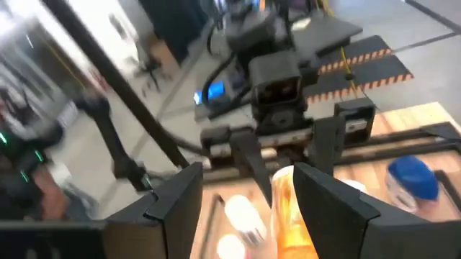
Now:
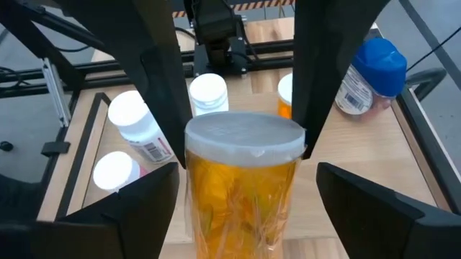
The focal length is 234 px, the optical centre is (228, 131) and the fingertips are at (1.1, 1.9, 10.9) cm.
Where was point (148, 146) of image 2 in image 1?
[250, 234]
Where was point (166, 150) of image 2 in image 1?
[261, 237]
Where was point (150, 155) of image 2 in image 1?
[251, 241]
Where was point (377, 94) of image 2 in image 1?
[417, 198]
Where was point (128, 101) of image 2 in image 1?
[238, 204]
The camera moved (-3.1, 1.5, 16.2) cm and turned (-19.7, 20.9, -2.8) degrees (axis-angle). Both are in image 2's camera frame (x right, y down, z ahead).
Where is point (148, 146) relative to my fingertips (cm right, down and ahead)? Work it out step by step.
Match in image 1: (250, 234)
Lens distortion: small, but the shift is too small to rely on once the turn is undone
Depth ≈ 26.8 cm
Right of the camera = (x - centre x) · depth / focal length = (148 - 228) · 26.8 / 234 = -9.2 cm
Down from the camera = (y - centre y) · depth / focal length = (146 - 131) · 26.8 / 234 = 1.7 cm
Offset = (right, down, depth) - fingertips = (-9.2, 1.7, 26.8) - (1.1, 1.9, 10.9) = (-10.3, -0.2, 15.9) cm
If I closed now, would that point be between the fingertips? no
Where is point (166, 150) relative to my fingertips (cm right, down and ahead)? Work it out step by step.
Match in image 1: (261, 237)
Lens distortion: small
Without the rotation = (261, 237) rotated by (19.7, -20.9, 2.8) degrees = (172, 150)
Parallax in x = 172 - 166 = 6 px, too small to triangulate
Depth ≈ 29.6 cm
Right of the camera = (x - centre x) · depth / focal length = (166 - 228) · 29.6 / 234 = -7.8 cm
Down from the camera = (y - centre y) · depth / focal length = (150 - 131) · 29.6 / 234 = 2.4 cm
Offset = (right, down, depth) - fingertips = (-7.8, 2.4, 29.6) - (1.1, 1.9, 10.9) = (-8.9, 0.5, 18.7) cm
If I closed now, would that point be between the fingertips? no
